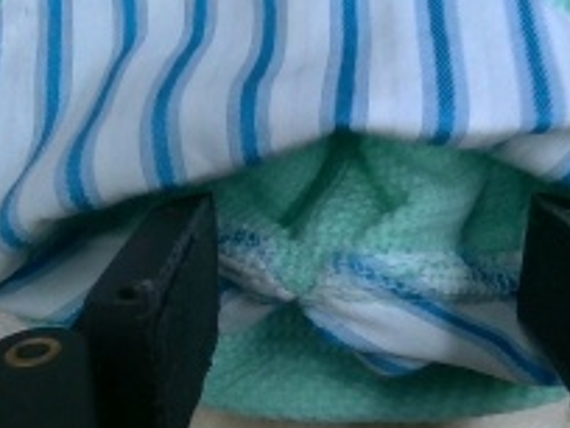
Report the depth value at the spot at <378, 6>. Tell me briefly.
The spot at <378, 6> is at a depth of 0.082 m.
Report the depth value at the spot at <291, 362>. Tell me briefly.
The spot at <291, 362> is at a depth of 0.101 m.
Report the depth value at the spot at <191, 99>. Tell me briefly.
The spot at <191, 99> is at a depth of 0.086 m.
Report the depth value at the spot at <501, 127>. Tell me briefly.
The spot at <501, 127> is at a depth of 0.077 m.
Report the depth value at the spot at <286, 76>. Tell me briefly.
The spot at <286, 76> is at a depth of 0.083 m.
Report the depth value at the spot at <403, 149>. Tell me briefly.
The spot at <403, 149> is at a depth of 0.091 m.
